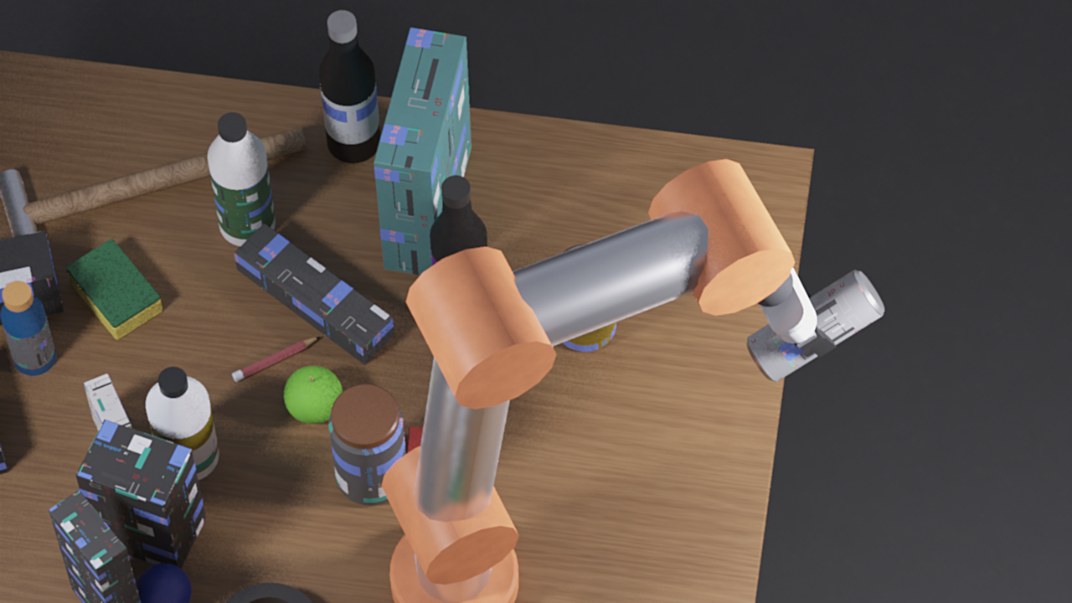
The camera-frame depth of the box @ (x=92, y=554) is 335 centimeters.
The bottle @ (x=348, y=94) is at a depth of 367 centimeters.
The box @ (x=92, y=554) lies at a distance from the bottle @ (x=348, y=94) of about 61 centimeters.
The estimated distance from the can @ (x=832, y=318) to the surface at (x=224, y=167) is 68 centimeters.
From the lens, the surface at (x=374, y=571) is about 354 centimeters away.
